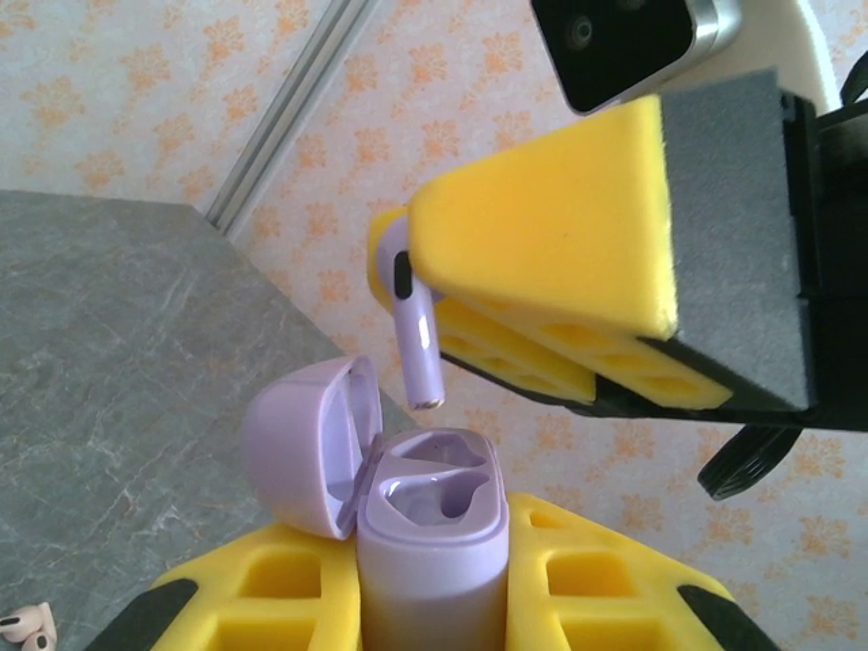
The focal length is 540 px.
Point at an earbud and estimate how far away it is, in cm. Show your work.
Pixel: (414, 319)
Opposite edges: (390, 224), (434, 407)
Apparent span = sqrt((434 - 390)^2 + (407 - 224)^2) = 188 px
Physical span ≈ 3.1 cm
Distance = focal length * physical span / apparent span = 540 * 3.1 / 188 = 8.9 cm
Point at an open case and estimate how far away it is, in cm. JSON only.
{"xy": [431, 536], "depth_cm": 6.3}
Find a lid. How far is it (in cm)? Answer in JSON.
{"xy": [309, 441], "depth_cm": 6.4}
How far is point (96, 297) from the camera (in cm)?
48.2
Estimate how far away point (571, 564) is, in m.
0.069
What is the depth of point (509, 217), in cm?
7.8
